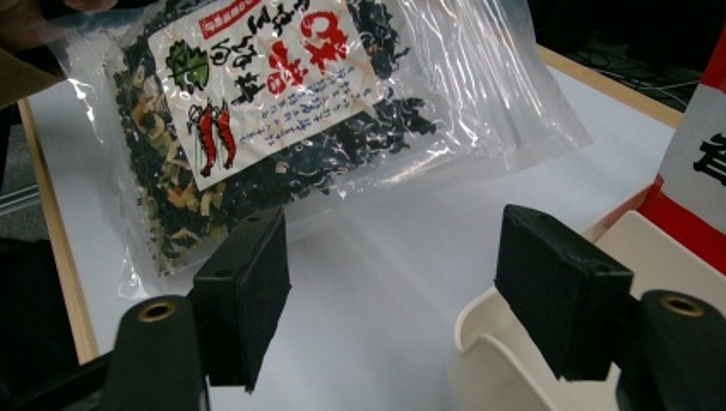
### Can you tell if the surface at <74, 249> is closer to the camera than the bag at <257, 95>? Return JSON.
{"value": false}

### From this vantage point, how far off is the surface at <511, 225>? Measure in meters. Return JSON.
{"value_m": 0.09}

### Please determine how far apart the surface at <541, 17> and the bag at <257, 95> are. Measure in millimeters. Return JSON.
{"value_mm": 1683}

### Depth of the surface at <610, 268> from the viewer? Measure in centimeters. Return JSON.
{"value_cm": 7}

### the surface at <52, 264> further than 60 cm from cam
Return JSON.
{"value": false}

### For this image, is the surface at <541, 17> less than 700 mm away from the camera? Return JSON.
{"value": false}

